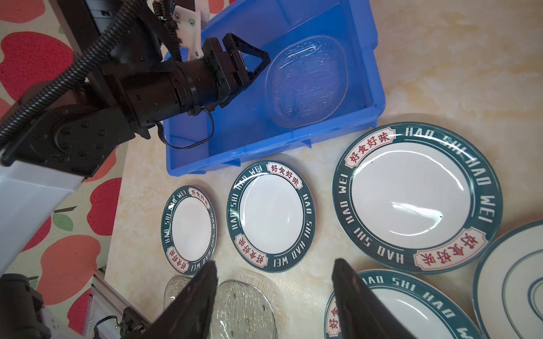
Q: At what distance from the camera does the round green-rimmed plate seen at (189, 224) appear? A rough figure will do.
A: 0.44 m
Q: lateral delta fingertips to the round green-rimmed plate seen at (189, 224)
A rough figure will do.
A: left 0.19 m
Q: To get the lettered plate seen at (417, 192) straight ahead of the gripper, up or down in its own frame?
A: down
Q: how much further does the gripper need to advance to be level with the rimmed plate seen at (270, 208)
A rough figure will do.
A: 0.22 m
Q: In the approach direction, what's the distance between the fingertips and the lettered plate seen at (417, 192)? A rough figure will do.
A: 0.14 m
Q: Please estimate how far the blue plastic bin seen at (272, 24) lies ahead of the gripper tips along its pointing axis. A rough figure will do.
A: 0.35 m
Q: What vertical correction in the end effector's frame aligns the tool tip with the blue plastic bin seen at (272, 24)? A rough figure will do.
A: up 0.14 m
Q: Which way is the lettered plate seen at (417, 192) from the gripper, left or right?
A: right
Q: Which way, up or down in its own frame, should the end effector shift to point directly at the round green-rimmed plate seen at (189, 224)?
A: down
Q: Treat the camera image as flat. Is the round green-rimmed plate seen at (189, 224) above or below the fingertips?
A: above
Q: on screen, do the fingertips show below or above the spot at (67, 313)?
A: above
